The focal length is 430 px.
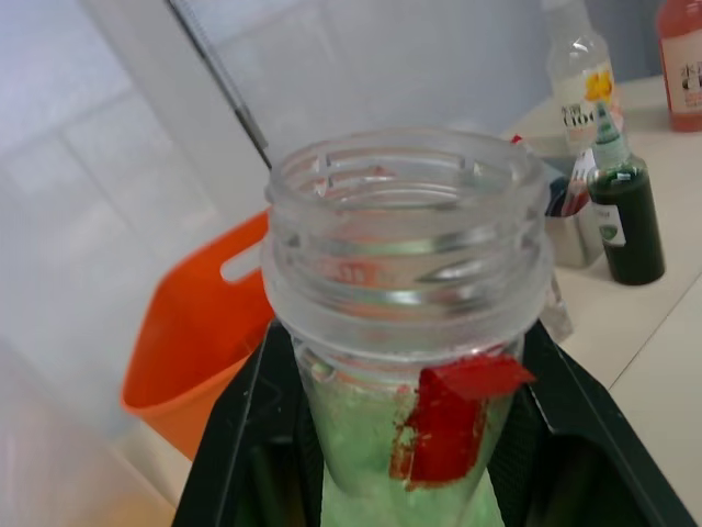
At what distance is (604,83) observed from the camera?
472 millimetres

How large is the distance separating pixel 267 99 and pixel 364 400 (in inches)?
24.42

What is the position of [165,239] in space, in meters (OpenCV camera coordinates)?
(-0.233, -0.028, 0.554)

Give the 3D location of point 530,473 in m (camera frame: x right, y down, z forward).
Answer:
(0.026, 0.030, 0.061)

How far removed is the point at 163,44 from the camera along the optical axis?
52.5cm

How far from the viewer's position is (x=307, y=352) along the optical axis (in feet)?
0.207

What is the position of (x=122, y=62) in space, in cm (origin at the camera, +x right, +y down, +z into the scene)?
(-26.4, -23.4, 50.7)

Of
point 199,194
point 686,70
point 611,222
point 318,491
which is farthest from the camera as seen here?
point 199,194

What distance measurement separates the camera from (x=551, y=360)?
0.218 feet

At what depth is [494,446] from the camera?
65 mm

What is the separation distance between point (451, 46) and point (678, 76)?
15.23 inches

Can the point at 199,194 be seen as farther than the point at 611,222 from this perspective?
Yes

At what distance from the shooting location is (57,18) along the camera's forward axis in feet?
1.553

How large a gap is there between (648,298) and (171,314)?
0.401 meters

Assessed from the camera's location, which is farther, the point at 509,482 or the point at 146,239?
the point at 146,239

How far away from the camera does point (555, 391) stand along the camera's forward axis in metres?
0.062

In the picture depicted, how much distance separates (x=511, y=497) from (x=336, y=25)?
2.295 ft

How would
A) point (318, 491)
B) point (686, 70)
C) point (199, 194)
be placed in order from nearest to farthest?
point (318, 491), point (686, 70), point (199, 194)

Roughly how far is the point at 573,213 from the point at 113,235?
50.4 cm

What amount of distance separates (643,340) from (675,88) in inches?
12.70

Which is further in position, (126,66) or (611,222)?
(126,66)

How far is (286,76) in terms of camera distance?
0.619 meters

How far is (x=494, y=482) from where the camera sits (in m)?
0.070
